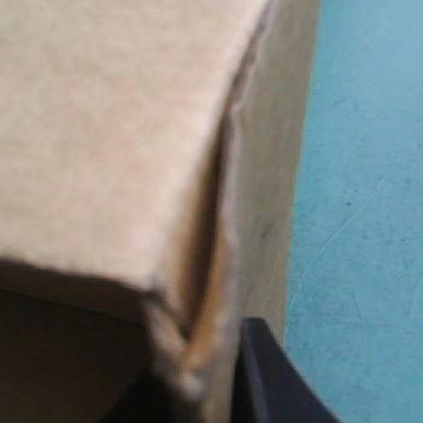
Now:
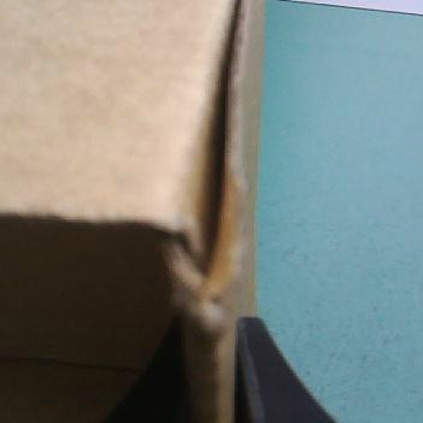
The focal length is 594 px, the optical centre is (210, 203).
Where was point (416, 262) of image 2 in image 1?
out of view
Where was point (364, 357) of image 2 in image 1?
[409, 181]
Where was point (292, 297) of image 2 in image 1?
[345, 134]
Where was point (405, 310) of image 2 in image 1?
out of view
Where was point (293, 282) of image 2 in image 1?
[346, 123]
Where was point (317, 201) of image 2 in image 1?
[372, 61]
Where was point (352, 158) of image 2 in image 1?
[407, 28]
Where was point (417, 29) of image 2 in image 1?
out of view
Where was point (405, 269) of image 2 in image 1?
out of view
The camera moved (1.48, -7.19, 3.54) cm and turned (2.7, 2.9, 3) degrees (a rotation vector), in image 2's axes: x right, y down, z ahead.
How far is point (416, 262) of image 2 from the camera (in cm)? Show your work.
Match in image 1: out of view, so can't triangulate
Depth by eye: about 30.7 cm
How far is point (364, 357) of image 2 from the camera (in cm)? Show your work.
Match in image 1: (409, 181)
Lens distortion: small
Without the rotation = (409, 181) rotated by (-2.7, -2.9, -3) degrees = (375, 200)
Shift in y = 200 - 357 = -157 px
Pixels from centre = 200 - 203 = -3 px
Depth = (focal length * move down - pixels from centre * move ahead) / shift = (594 * (-7.19) - (-3) * 3.54) / (-157) = (-4270.86 - (-10.62)) / (-157) = -4260.24 / (-157) = 27.1 cm
